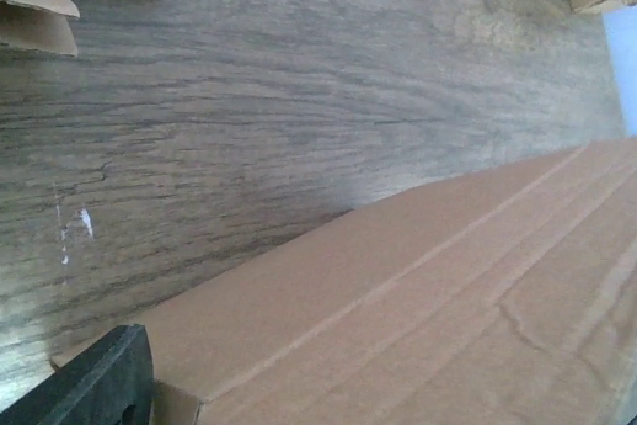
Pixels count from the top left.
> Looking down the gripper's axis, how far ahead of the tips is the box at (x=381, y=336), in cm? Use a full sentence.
Depth-wise, along the approach, the box at (x=381, y=336) lies in front of the fingers by 1.1 cm.
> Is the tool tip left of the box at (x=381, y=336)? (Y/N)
Y
